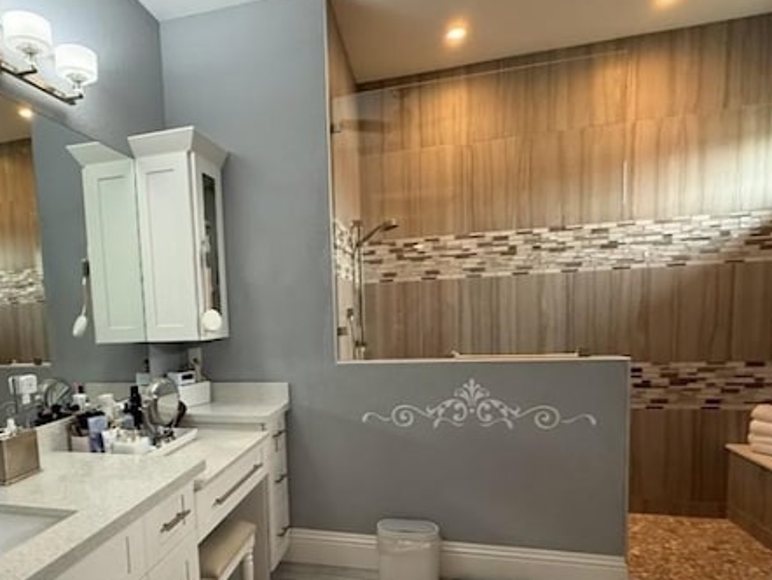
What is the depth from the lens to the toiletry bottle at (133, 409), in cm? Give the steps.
Edge pixels: (131, 385), (139, 429)
Actual size across the line of sight ≈ 19.7 cm
Size in the image = √((139 − 131)² + (429 − 385)²) = 45 px
Focal length ≈ 460 px
Depth = focal length × actual size / size in the image = 460 × 19.7 / 45 = 201.4 cm
